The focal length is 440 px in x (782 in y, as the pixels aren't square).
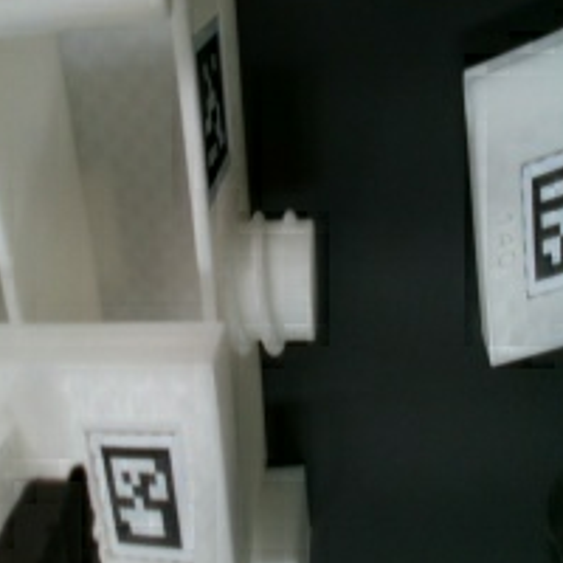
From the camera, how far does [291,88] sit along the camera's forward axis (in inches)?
5.78

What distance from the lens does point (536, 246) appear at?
0.444 ft

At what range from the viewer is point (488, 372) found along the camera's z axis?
163 millimetres

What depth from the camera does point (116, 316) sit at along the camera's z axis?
178 millimetres

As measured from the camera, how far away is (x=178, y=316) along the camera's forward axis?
17.4 cm

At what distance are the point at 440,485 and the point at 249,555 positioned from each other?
80 mm

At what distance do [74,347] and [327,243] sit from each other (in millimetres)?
83

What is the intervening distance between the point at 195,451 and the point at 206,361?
0.65 inches

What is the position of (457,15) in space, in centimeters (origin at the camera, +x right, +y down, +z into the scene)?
(5.3, -4.5, 13.4)

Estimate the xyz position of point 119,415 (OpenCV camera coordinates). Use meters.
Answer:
(-0.044, 0.020, 0.121)

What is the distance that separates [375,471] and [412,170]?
72 mm

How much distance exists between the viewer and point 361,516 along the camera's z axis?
187 millimetres

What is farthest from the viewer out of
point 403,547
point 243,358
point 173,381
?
point 403,547

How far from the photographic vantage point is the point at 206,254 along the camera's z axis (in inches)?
4.63

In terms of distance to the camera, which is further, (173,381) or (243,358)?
(243,358)

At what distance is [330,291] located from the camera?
163mm

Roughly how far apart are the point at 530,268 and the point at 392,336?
47 millimetres

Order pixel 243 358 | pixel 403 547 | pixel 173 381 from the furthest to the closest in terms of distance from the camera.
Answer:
pixel 403 547, pixel 243 358, pixel 173 381

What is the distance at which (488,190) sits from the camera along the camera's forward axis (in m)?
0.134

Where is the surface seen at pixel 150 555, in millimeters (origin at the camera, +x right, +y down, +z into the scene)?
(-39, 46, 133)

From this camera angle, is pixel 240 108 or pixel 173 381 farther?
pixel 240 108

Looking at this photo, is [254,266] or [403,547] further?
[403,547]

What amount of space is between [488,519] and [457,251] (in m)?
0.069
